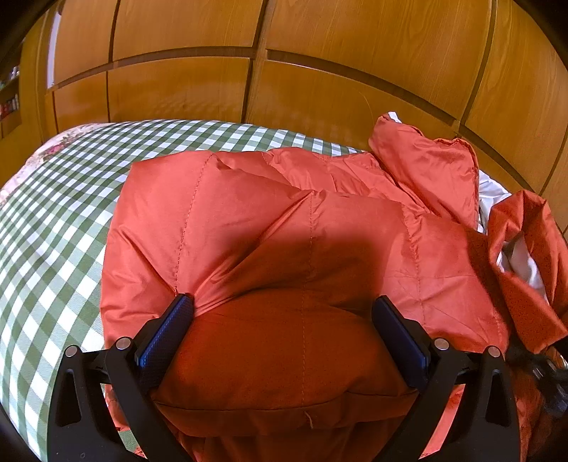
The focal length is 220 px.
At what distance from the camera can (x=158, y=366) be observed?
65mm

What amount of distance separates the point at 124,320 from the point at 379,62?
444mm

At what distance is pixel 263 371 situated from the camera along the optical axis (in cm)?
8.0

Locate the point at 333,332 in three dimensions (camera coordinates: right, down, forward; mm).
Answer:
(24, 47, 100)

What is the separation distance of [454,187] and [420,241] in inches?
4.70

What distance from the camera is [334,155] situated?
30.2 centimetres

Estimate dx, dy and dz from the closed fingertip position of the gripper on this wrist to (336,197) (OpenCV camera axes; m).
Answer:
(0.034, -0.062, 0.014)

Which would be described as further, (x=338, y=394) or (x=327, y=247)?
(x=327, y=247)

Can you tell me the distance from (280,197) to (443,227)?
5.28 inches

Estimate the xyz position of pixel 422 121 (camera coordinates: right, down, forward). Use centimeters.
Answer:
(25.3, -21.6, 30.8)

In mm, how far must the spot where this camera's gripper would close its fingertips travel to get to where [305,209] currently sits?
53

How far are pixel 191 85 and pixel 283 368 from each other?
475 millimetres

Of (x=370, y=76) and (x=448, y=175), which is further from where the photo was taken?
(x=370, y=76)

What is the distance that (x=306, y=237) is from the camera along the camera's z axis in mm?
125

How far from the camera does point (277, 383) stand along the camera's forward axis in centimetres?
7.6

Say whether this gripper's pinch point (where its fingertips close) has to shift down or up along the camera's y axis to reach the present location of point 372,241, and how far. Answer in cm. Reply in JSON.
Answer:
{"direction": "up", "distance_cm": 3.2}

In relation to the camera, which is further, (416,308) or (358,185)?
(358,185)

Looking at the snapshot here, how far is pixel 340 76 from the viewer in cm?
29.5

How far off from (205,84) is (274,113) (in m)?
0.154

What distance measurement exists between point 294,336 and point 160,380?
0.213 ft

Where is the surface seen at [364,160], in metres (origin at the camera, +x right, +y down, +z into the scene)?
(0.092, -0.090, 0.237)

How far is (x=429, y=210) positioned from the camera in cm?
20.6

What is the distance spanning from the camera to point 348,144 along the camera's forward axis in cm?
39.1

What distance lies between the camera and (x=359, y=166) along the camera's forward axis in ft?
0.738

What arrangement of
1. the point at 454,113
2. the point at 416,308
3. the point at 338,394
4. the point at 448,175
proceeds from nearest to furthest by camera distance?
the point at 338,394 < the point at 416,308 < the point at 448,175 < the point at 454,113

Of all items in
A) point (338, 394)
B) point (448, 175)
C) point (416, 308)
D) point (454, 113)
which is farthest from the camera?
point (454, 113)

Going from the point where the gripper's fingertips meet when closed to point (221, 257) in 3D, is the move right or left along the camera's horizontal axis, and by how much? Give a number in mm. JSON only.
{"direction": "left", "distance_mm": 35}
